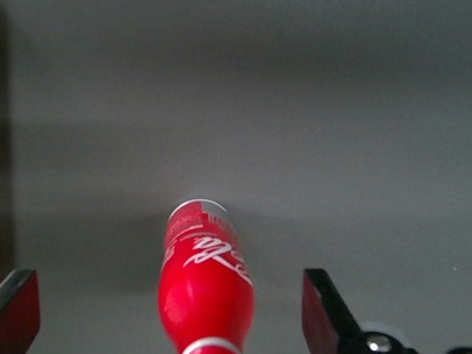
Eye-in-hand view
> Test item: indicate whether the bottle at pixel (205, 290) is located left or right of the gripper.
right
> How far does the hand have to reach forward to get level with the bottle at pixel (205, 290), in centimeters? Round it.
6
> In the gripper's own coordinates, how far up or down is the bottle at pixel (205, 290) from its approach axis, in centimeters? Round it.
4 down
